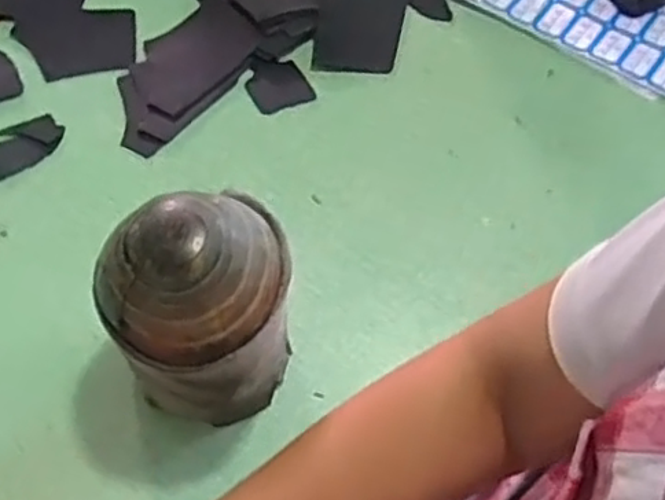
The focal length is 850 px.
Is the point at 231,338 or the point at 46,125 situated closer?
the point at 231,338

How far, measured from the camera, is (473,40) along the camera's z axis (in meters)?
0.705

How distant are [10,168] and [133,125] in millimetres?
103

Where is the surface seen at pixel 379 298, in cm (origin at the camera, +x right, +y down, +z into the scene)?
(3.1, 3.3, 59.2)

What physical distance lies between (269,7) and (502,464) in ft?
1.411

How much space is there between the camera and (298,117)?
26.38 inches

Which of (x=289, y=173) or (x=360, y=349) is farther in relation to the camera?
(x=289, y=173)

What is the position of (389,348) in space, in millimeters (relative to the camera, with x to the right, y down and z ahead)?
(37, 66, 579)

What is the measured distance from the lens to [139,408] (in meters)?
0.546

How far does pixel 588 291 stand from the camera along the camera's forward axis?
0.356 meters

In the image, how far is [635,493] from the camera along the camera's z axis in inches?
11.26

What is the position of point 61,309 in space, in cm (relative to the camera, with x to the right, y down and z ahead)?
(-19.2, 4.2, 58.0)

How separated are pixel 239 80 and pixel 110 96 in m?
0.106

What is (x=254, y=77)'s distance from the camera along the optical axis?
68.0 cm

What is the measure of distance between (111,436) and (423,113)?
343 mm

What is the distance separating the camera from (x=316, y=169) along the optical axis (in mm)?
650

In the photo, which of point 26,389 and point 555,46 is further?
point 555,46

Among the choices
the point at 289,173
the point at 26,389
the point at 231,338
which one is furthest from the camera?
the point at 289,173

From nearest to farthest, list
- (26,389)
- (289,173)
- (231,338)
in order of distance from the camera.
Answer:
(231,338)
(26,389)
(289,173)

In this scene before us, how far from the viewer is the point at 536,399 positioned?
41.6 cm

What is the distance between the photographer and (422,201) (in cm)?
64.1

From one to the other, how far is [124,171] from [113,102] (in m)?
0.066

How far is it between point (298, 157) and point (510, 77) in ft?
0.591
